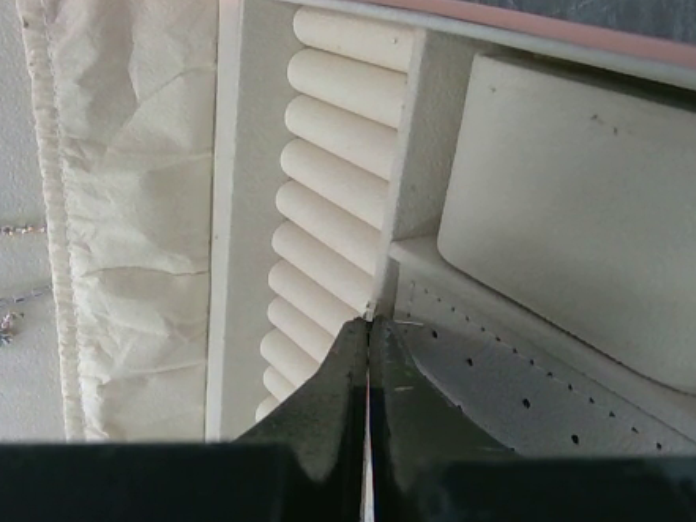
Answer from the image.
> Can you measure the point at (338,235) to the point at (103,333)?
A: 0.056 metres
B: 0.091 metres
B
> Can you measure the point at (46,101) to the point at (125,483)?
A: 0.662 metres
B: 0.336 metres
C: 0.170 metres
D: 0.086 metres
C
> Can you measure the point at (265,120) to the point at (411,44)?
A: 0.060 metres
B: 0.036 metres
A
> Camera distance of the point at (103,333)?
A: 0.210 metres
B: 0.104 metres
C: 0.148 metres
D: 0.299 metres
A
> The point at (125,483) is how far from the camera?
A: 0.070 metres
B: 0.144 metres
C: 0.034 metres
C
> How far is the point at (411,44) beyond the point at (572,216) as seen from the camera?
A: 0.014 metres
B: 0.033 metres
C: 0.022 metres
B
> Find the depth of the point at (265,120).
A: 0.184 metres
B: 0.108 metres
A
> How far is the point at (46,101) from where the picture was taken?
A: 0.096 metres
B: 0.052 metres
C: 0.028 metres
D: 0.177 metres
D
